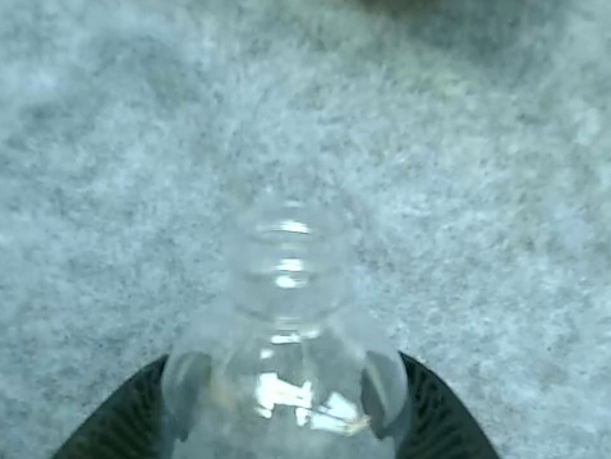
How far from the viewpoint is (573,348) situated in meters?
0.14

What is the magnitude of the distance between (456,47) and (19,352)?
12.1cm

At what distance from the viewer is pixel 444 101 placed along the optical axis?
0.397 ft

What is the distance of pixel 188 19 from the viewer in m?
0.12

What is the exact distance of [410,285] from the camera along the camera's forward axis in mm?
133

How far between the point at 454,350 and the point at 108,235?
0.09 metres

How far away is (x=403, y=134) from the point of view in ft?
0.40

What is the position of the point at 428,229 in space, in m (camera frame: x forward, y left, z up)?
(0.129, -0.028, 0.000)

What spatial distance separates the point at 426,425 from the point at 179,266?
6.5cm

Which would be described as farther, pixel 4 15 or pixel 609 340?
pixel 609 340

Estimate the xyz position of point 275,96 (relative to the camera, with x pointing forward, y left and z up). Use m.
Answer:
(0.120, 0.006, 0.027)

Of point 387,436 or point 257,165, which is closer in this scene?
point 387,436

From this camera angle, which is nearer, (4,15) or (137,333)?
(4,15)

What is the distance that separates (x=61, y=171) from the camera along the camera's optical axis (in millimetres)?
125

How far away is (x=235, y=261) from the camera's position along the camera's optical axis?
12.4cm

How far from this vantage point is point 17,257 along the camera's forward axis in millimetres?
131
